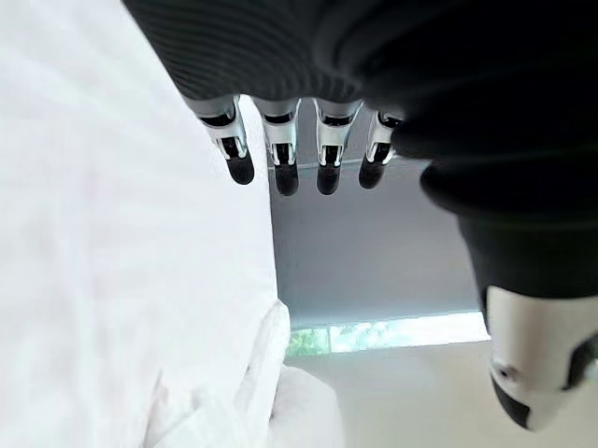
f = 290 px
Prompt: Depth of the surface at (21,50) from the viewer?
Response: 0.153 m

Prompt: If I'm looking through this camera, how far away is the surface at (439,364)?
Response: 1.193 m

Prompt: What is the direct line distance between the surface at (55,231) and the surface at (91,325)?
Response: 0.068 m

